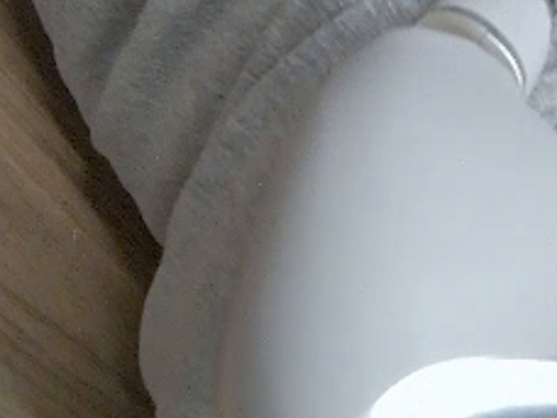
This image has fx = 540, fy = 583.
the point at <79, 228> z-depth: 0.293 m
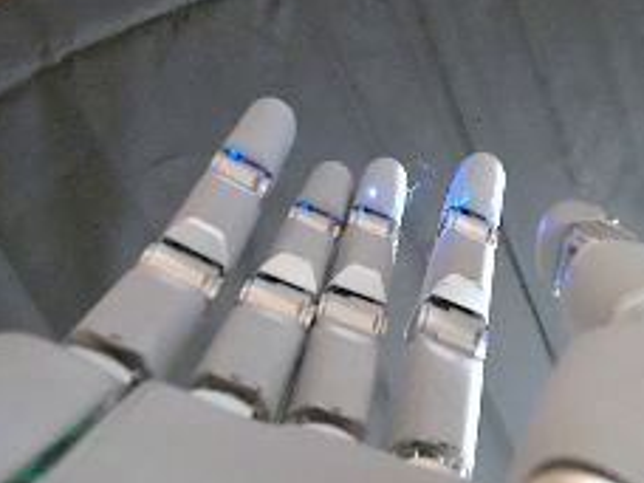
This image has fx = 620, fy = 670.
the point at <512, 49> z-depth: 0.616 m
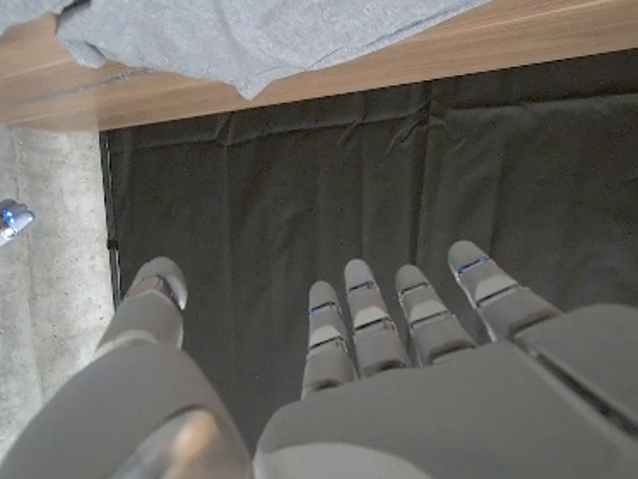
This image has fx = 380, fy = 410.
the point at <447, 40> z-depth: 0.496 m
